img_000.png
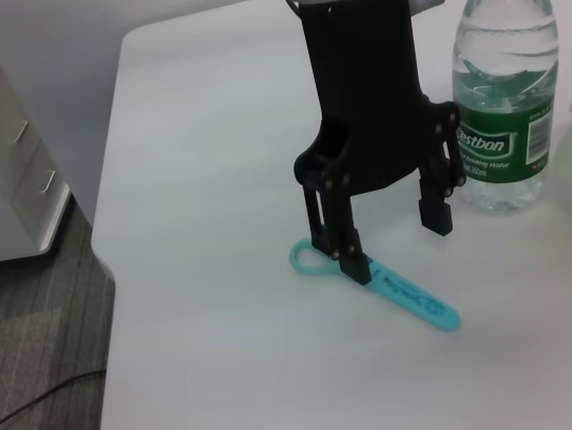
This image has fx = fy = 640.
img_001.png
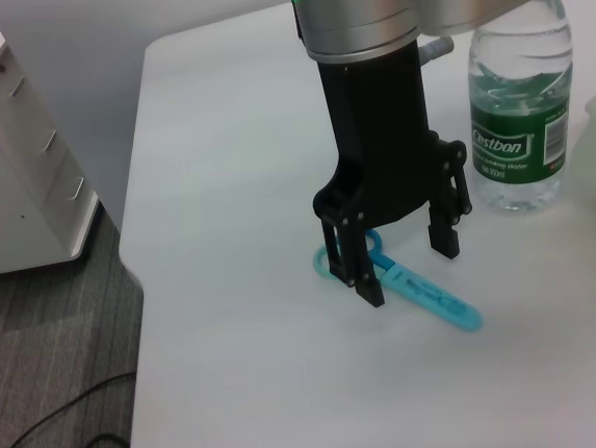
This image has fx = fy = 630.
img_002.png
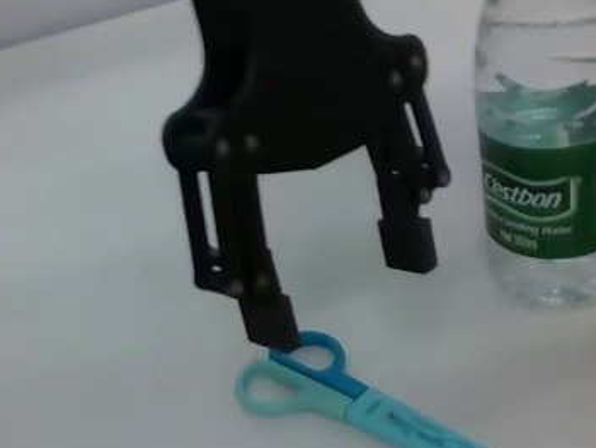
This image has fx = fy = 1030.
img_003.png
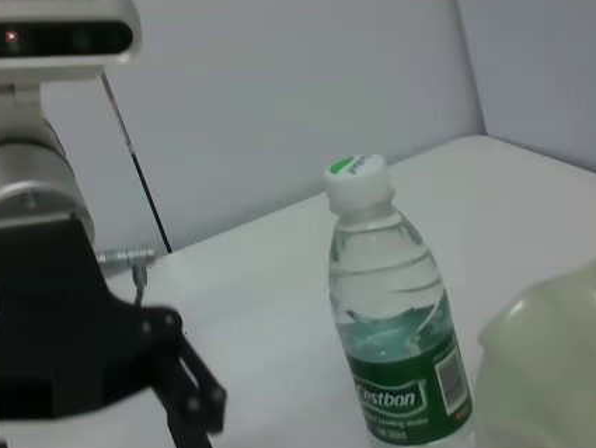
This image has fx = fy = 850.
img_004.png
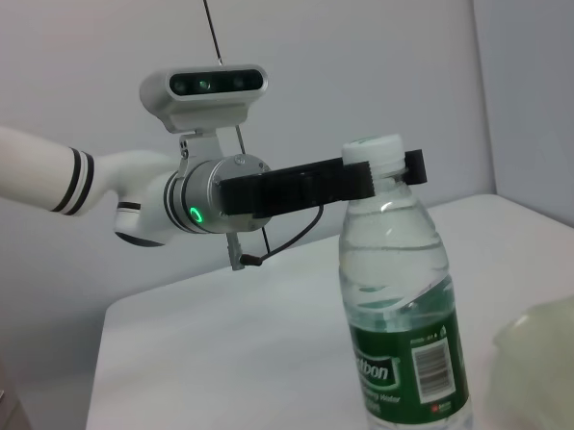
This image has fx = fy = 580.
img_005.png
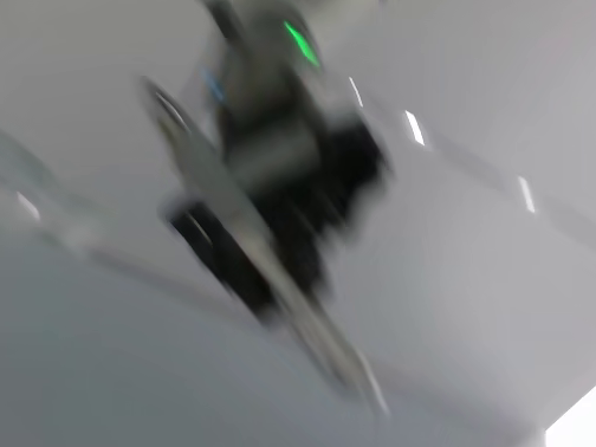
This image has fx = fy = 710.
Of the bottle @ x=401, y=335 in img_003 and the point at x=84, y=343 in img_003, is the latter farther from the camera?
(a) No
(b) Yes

(a) No

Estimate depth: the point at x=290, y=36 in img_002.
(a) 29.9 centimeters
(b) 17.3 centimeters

(a) 29.9 centimeters

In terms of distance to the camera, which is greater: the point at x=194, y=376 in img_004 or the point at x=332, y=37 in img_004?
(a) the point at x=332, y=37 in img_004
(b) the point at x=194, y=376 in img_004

(a) the point at x=332, y=37 in img_004

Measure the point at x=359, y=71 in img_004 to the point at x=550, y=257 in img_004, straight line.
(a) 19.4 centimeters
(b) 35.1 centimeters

(b) 35.1 centimeters

